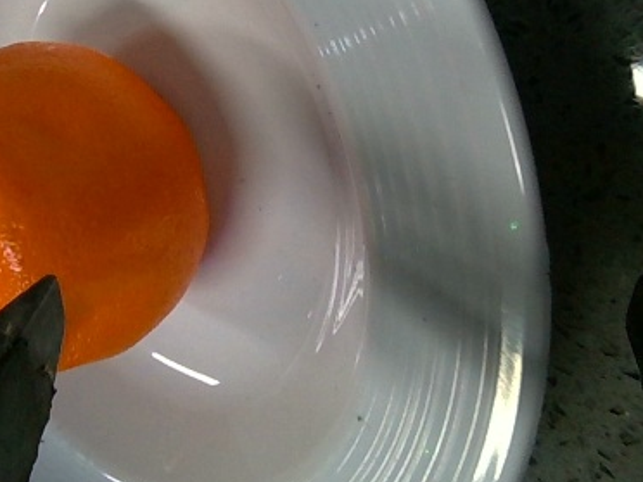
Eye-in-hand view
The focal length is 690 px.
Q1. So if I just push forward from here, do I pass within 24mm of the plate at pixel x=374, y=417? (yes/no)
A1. No.

